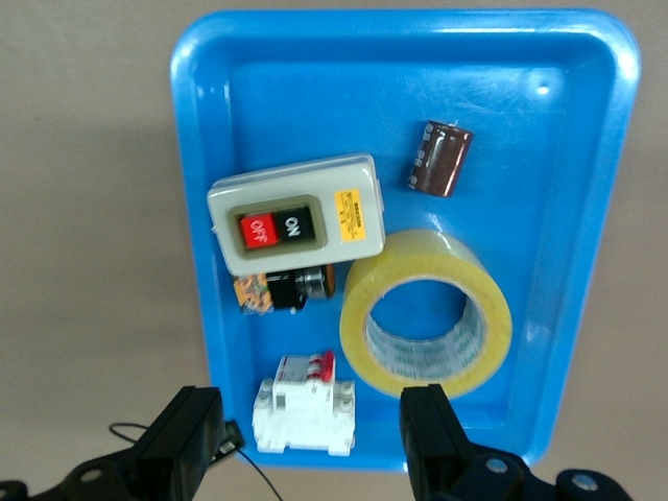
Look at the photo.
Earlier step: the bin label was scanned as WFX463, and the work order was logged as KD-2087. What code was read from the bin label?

The bin label was scanned as WFX463.

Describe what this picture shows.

A blue plastic tray holds a grey on/off switch box, a roll of tape, a brown cylindrical component, a white circuit breaker and another small electrical part, with black gripper fingers at the bottom edge.

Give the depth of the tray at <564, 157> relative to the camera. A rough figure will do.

26 centimeters

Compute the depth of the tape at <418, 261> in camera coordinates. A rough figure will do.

25 centimeters

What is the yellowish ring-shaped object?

A roll of packing tape

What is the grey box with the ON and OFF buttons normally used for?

Switching electrical power on and off

